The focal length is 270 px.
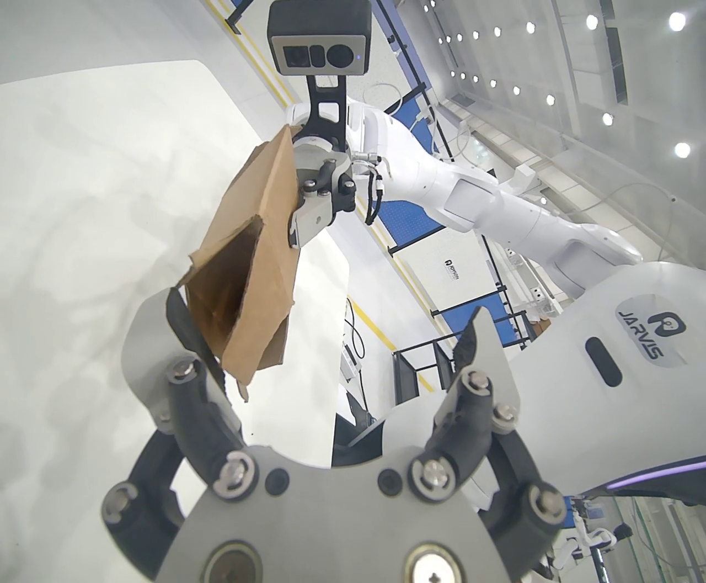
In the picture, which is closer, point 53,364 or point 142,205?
point 53,364

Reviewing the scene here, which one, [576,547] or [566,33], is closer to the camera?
[566,33]

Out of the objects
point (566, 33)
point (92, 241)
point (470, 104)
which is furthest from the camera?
point (470, 104)

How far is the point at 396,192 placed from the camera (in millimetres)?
348

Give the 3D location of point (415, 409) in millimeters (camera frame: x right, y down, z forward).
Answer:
(172, 249, 574)

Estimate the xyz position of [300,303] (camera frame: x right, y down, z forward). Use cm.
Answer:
(-7.2, 1.4, 52.0)

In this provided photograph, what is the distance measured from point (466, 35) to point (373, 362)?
679.7 centimetres

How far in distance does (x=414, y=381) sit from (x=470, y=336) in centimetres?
249.2

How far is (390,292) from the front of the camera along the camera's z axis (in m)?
3.044

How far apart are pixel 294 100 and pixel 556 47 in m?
4.064

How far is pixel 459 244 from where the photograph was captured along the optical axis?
3.452 meters

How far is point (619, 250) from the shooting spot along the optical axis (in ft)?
1.266

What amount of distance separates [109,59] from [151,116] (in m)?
1.282

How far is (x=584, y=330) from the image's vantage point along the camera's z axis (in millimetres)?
348

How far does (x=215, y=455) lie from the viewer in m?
0.062

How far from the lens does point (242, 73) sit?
209.1 centimetres

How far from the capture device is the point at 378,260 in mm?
3160

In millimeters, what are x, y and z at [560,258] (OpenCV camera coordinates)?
(382, -65, 435)

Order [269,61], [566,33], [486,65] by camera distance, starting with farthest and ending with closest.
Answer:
1. [486,65]
2. [566,33]
3. [269,61]

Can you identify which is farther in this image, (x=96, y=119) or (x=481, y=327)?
(x=96, y=119)

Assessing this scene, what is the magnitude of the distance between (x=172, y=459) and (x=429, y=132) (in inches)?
128.32

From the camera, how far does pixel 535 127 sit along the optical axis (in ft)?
15.458

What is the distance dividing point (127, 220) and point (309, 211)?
24.5cm
